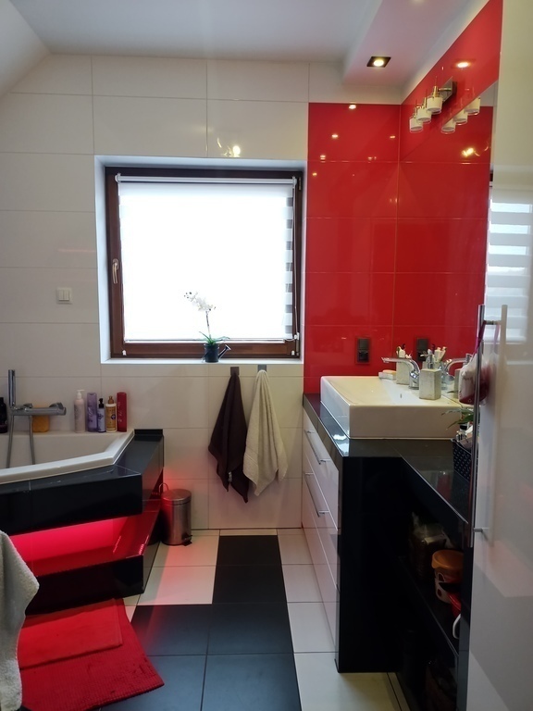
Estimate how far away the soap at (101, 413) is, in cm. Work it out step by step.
Opposite edges: (100, 397), (101, 432)
True span ≈ 19.4 cm
Span in the image = √((101 - 100)² + (432 - 397)²) = 35 px
Focal length ≈ 580 px
Distance from the camera = focal length · true span / span in the image = 580 · 19.4 / 35 = 321.5 cm
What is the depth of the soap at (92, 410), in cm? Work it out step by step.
Opposite edges: (91, 392), (91, 432)
True span ≈ 22.0 cm
Span in the image = 432 - 392 = 40 px
Distance from the camera = focal length · true span / span in the image = 580 · 22.0 / 40 = 319.0 cm
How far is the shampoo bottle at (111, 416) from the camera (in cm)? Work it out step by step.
Opposite edges: (110, 395), (111, 431)
True span ≈ 19.9 cm
Span in the image = √((111 - 110)² + (431 - 395)²) = 36 px
Distance from the camera = focal length · true span / span in the image = 580 · 19.9 / 36 = 320.6 cm
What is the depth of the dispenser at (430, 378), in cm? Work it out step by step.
Opposite edges: (430, 350), (430, 400)
True span ≈ 21.0 cm
Span in the image = 400 - 350 = 50 px
Distance from the camera = focal length · true span / span in the image = 580 · 21.0 / 50 = 243.6 cm
